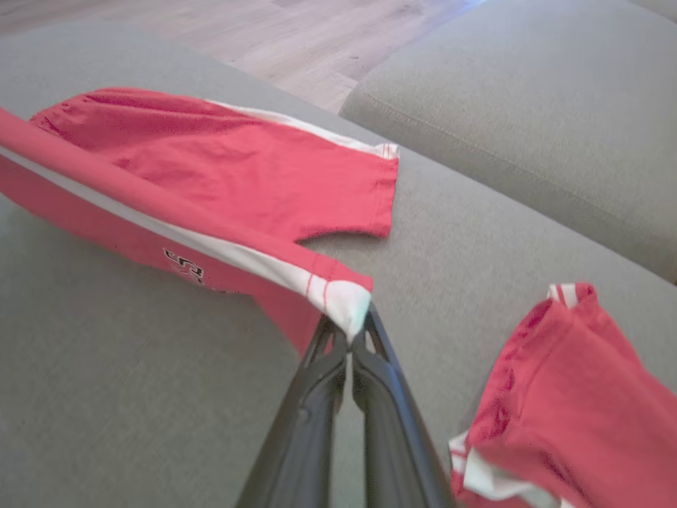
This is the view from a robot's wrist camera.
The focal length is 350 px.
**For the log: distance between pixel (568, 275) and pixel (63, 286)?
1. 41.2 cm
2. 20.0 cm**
1. 41.2 cm

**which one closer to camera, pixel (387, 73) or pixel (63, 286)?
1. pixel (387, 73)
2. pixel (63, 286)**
2. pixel (63, 286)

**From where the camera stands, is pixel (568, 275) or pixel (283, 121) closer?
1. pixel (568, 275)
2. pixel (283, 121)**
1. pixel (568, 275)

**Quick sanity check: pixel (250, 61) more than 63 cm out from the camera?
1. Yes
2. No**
1. Yes

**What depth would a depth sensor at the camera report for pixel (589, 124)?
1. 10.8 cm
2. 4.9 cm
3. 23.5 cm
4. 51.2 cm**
4. 51.2 cm

